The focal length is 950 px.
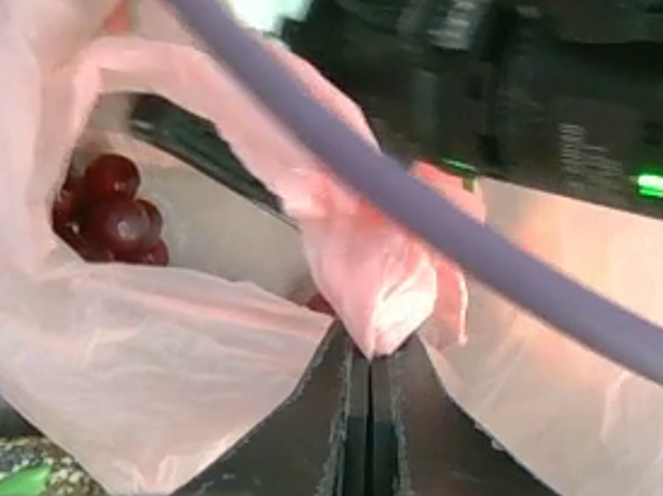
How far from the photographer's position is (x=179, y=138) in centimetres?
25.0

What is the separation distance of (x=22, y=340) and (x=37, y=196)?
3.1 centimetres

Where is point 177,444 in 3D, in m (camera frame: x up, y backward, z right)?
(-0.039, -0.190, -0.030)

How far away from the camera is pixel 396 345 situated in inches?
5.15

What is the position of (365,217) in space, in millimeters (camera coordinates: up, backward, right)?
(5, -150, 5)

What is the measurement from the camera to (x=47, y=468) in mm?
352

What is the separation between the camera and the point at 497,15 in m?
0.23

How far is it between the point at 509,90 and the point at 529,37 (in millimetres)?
13

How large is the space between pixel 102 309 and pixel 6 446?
6.73 inches

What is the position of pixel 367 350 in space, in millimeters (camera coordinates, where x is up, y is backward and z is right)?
(-14, -130, 5)

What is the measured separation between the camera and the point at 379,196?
0.15m

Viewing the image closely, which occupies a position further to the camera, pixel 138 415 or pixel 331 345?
pixel 138 415

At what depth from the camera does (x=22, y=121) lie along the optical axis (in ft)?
0.67

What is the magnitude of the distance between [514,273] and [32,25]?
0.12 metres

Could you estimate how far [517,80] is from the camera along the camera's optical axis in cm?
21.9

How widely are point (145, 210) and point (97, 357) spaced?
160mm

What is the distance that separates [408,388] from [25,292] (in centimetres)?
11.7

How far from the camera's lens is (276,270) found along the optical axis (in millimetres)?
428

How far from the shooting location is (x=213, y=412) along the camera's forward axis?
18.8 centimetres
